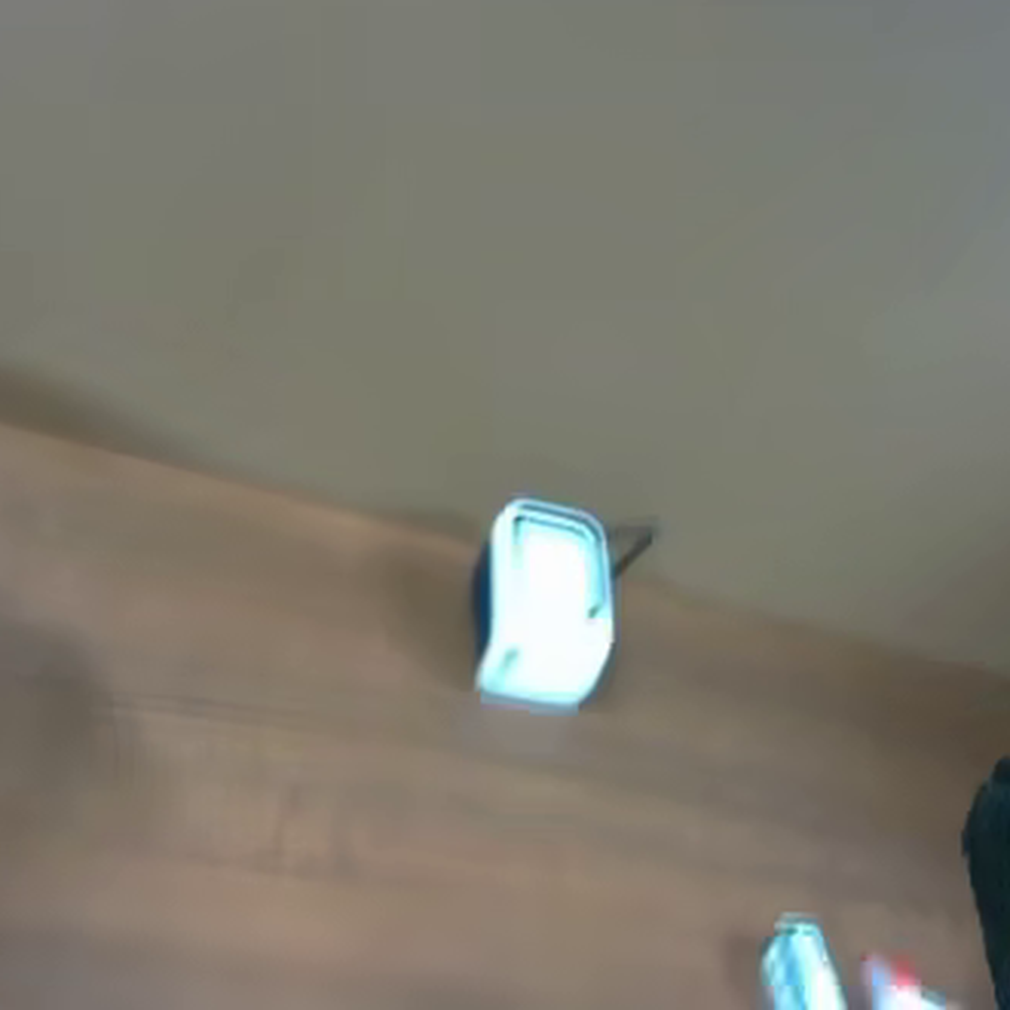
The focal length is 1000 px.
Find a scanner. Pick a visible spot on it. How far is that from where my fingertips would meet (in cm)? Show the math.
Where the fingertips would meet: pixel (472, 814), depth ~ 9.5 cm
Scanner: pixel (543, 604), depth ~ 70.7 cm
Forward = object depth - fingertip depth = 70.7 - 9.5 = 61.2 cm
Right of the fingertips ~ 4.4 cm
Down from the fingertips ~ 6.7 cm
Distance = sqrt(forward**2 + right**2 + down**2) = sqrt(61.2**2 + 4.4**2 + 6.7**2) = 61.7 cm
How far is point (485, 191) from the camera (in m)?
0.68
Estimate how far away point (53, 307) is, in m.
0.71
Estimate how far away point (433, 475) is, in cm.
81.3
